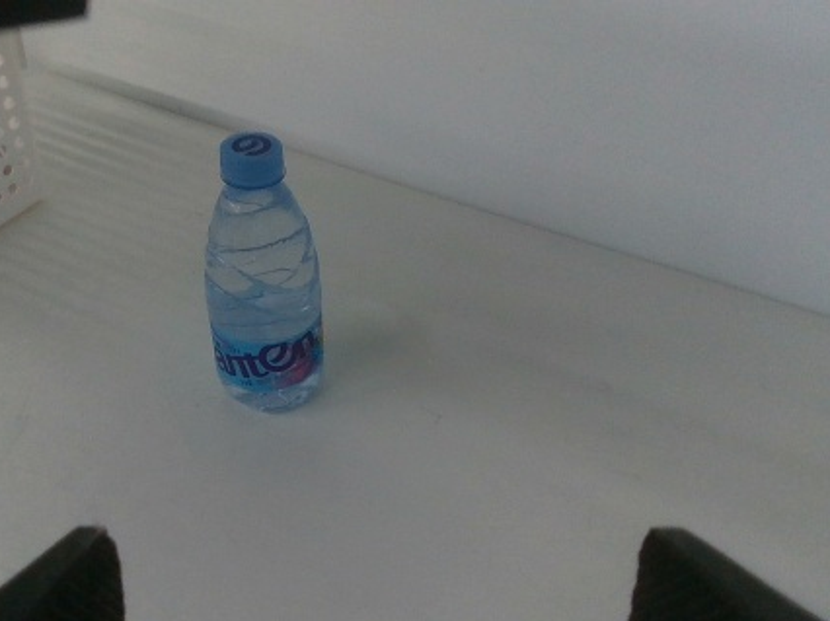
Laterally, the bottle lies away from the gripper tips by 2 inches left.
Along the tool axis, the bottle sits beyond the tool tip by 14 inches.
